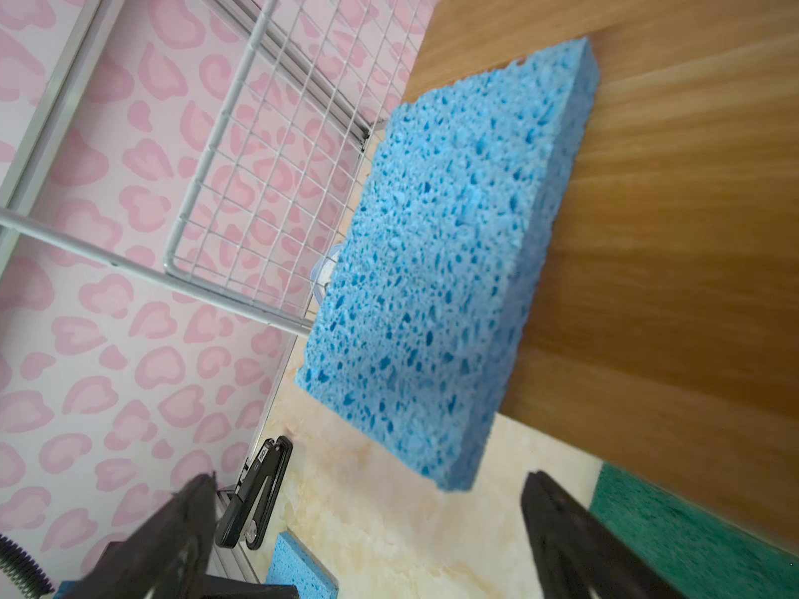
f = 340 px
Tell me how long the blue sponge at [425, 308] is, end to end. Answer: 12.0cm.
